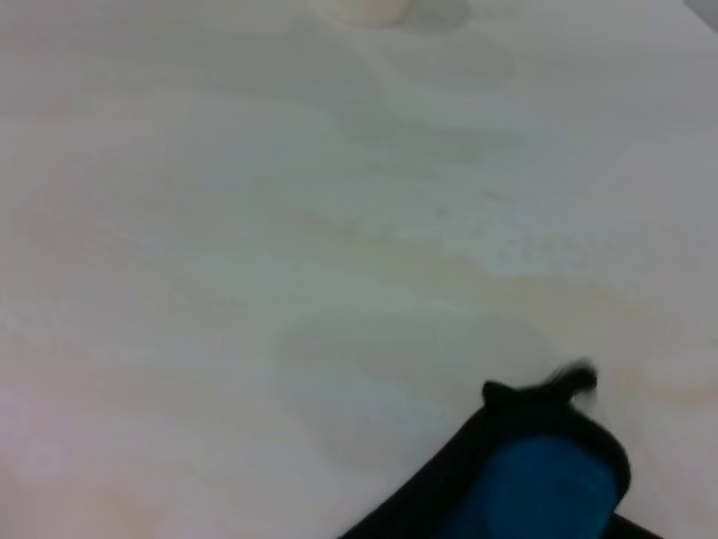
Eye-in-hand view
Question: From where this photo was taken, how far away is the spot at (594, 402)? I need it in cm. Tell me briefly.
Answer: The spot at (594, 402) sits 22.6 cm from the camera.

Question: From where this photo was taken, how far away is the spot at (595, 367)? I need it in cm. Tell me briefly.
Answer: The spot at (595, 367) sits 23.5 cm from the camera.

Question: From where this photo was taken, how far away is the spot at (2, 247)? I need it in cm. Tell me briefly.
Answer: The spot at (2, 247) sits 23.5 cm from the camera.

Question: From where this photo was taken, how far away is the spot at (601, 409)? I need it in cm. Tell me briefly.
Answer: The spot at (601, 409) sits 22.4 cm from the camera.

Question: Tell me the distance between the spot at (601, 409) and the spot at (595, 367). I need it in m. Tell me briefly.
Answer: A string stretched from the spot at (601, 409) to the spot at (595, 367) would measure 0.016 m.

